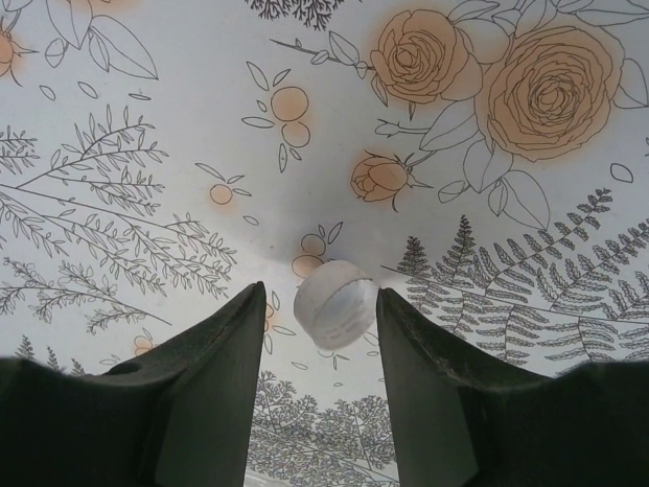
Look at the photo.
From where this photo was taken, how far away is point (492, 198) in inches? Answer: 5 inches
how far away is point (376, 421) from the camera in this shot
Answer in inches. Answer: 8 inches
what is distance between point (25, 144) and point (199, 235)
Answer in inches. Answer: 3 inches
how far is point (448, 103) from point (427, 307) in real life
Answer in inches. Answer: 3 inches
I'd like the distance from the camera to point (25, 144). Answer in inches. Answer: 6 inches
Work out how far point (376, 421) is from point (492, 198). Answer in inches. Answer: 5 inches
